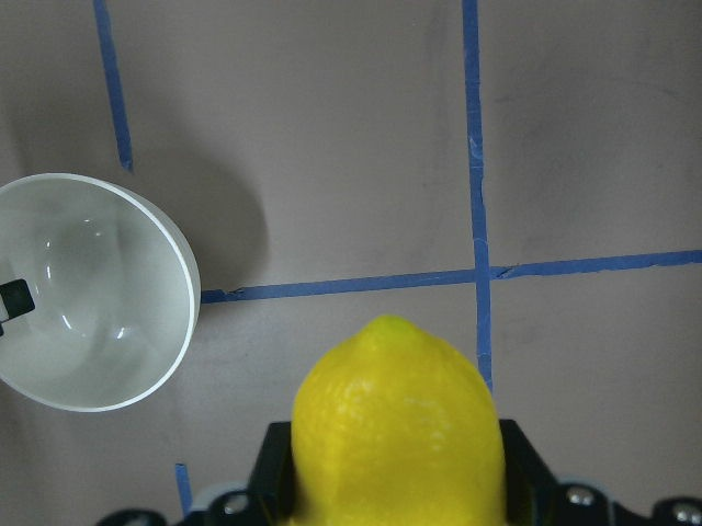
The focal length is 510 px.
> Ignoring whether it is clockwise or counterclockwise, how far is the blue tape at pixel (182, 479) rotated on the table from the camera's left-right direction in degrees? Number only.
86
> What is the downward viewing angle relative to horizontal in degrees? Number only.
77
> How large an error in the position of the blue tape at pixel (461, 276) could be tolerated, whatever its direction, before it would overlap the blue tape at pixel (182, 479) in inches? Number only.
5.5
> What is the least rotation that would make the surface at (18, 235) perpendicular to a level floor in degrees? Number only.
4
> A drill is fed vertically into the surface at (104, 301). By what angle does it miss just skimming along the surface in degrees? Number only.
83
